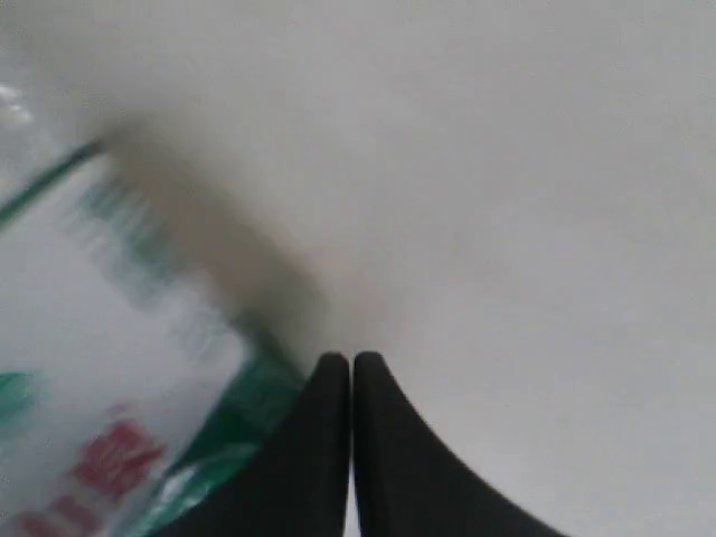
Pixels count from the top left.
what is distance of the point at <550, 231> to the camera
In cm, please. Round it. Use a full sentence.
From the lens, the point at <550, 231> is about 9 cm away.

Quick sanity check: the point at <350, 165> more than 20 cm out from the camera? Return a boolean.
false

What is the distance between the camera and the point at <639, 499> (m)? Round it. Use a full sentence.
The distance from the camera to the point at <639, 499> is 0.13 m.

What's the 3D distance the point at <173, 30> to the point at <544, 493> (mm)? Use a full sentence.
The real-world distance between the point at <173, 30> and the point at <544, 493> is approximately 124 mm.

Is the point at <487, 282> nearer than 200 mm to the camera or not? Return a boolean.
true

